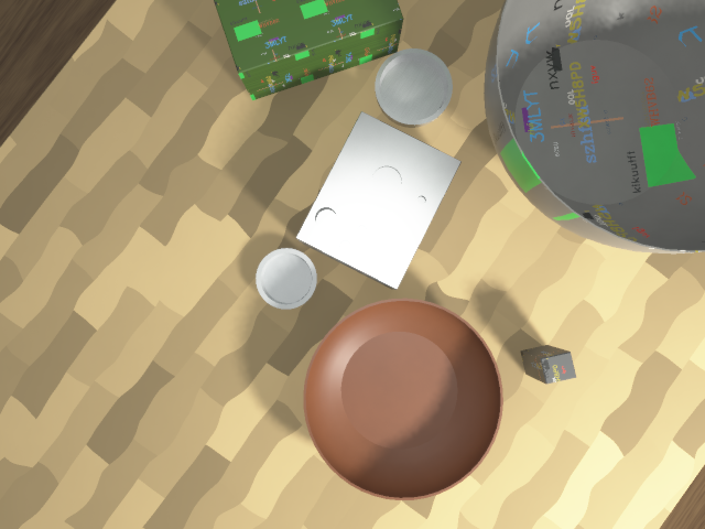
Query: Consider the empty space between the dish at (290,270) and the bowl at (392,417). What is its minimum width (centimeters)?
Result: 4 centimetres
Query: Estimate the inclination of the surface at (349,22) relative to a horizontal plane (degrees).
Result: 0°
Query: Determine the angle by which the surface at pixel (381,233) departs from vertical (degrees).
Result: 90°
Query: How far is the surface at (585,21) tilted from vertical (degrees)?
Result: 44°
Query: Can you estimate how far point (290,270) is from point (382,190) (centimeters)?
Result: 11 centimetres
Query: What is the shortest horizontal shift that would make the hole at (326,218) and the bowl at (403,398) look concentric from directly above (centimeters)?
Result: 16 centimetres
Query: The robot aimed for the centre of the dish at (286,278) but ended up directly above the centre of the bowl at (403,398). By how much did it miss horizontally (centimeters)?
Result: 14 centimetres
